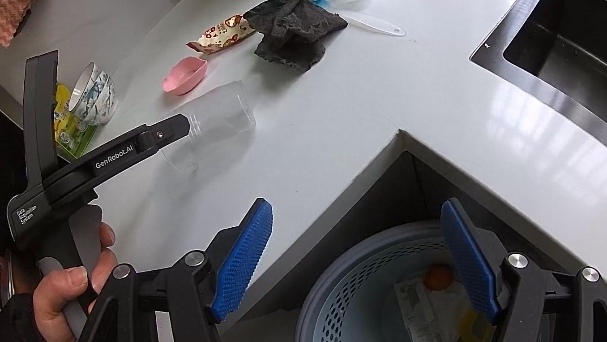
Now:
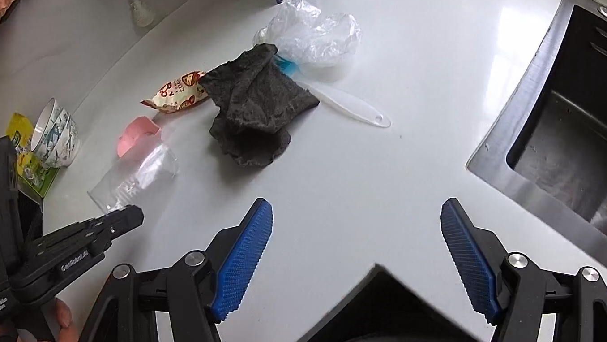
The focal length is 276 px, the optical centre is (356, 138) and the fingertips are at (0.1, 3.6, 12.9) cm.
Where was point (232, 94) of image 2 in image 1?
[275, 20]
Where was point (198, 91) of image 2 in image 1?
[241, 29]
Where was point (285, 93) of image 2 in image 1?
[319, 17]
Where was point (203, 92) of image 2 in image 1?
[246, 28]
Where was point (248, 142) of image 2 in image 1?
[289, 55]
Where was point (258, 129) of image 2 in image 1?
[301, 35]
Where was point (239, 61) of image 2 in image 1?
out of view
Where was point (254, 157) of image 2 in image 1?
[296, 62]
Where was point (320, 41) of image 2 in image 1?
out of view
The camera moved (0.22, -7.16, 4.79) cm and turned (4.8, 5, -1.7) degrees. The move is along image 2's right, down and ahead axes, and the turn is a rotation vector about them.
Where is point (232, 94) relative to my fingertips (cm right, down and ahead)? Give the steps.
In image 1: (275, 20)
Lens distortion: too large to triangulate
Depth ≈ 22.7 cm
Right of the camera ≈ -11.1 cm
Down from the camera ≈ -3.9 cm
From the fingertips = (right, down, depth) - fingertips = (-11.1, -3.9, 22.7) - (0.1, 3.6, 12.9) = (-11.2, -7.5, 9.8) cm
Is that point where the fingertips would close? no
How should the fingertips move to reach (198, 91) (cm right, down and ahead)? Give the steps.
In image 1: (241, 29)
Lens distortion: too large to triangulate
Depth ≈ 28.2 cm
Right of the camera ≈ -18.5 cm
Down from the camera ≈ -5.5 cm
From the fingertips = (right, down, depth) - fingertips = (-18.5, -5.5, 28.2) - (0.1, 3.6, 12.9) = (-18.6, -9.1, 15.3) cm
Is that point where the fingertips would close? no
